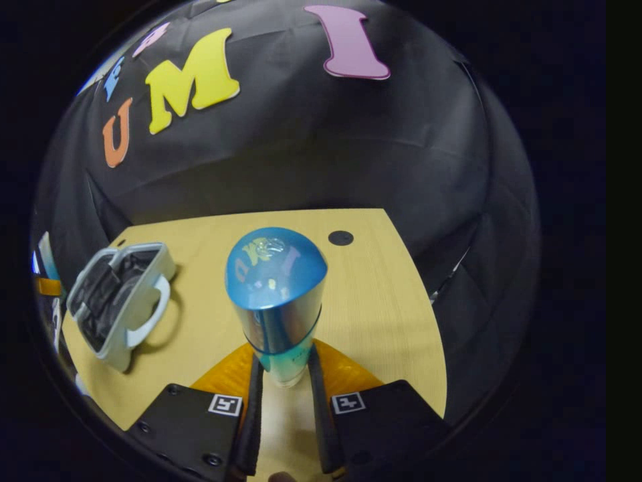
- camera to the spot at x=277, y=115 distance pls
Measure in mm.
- About 500 millimeters
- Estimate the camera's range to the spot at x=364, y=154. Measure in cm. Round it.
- About 58 centimeters
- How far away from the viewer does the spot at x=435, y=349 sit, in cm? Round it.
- About 26 centimeters
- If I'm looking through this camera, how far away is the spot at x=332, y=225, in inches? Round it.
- About 23 inches
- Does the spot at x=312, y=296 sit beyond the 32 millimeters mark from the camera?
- Yes
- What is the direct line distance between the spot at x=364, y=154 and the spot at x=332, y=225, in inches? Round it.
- About 10 inches
